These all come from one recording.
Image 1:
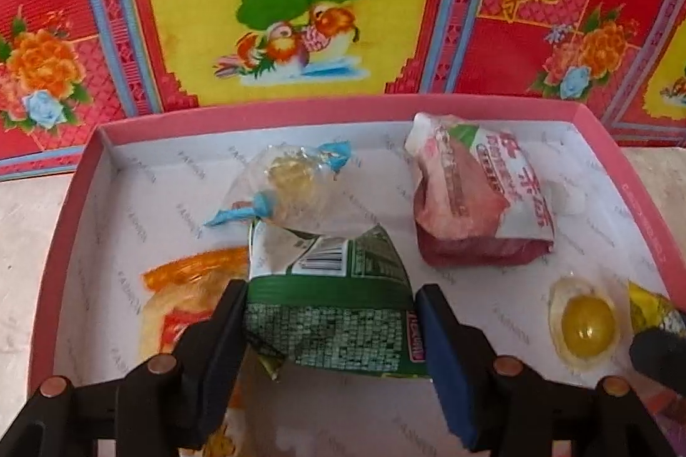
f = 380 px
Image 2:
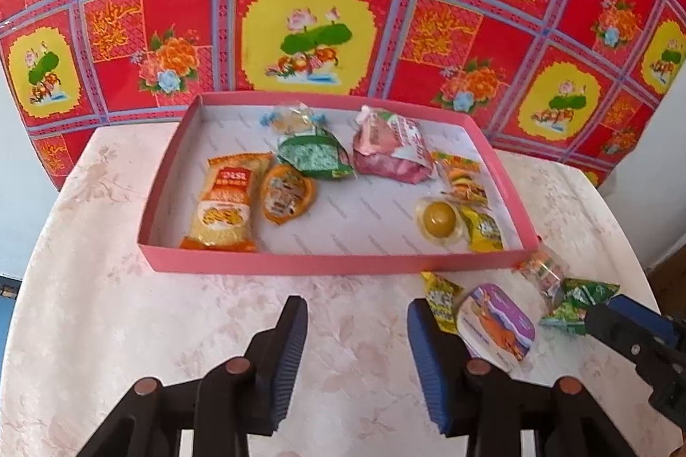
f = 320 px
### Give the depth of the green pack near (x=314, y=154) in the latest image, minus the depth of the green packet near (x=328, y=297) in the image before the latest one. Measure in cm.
13.0 centimetres.

